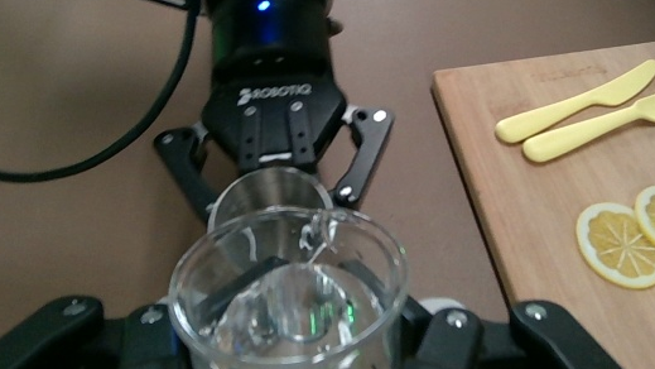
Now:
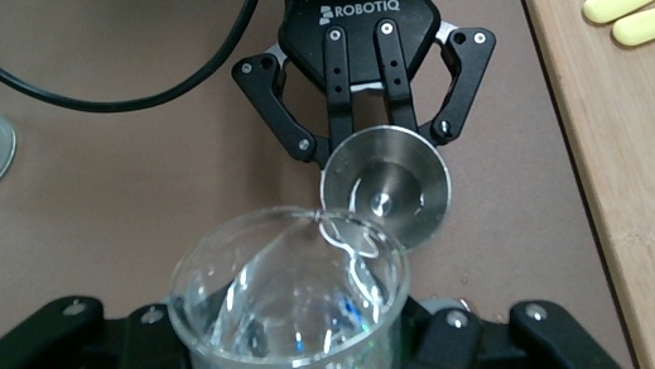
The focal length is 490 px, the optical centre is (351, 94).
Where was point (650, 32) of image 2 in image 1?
[556, 149]
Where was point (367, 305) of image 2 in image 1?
moved
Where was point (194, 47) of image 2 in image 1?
[128, 172]
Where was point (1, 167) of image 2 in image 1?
out of view
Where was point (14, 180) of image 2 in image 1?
out of view
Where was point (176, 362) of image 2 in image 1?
on the gripper
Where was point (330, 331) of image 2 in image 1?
moved
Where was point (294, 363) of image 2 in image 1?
moved
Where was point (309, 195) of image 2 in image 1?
hidden
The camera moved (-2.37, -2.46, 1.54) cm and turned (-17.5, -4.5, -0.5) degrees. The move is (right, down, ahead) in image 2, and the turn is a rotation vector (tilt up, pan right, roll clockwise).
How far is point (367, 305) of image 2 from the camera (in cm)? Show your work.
Same point in image 1: it moved, so can't triangulate
Estimated depth: about 11.8 cm
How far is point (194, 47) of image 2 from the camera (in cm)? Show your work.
Same point in image 1: (128, 172)
Lens distortion: small
With the camera's turn undone = (128, 172) rotated by (17.5, 4.5, 0.5) degrees = (173, 19)
Parallax in y = 19 - 47 = -28 px
Pixels from centre = 19 - 94 = -75 px
Depth = (focal length * move down - pixels from centre * move ahead) / parallax = (490 * (-2.46) - (-75) * 1.54) / (-28) = (-1205.4 - (-115.5)) / (-28) = -1089.9 / (-28) = 38.9 cm
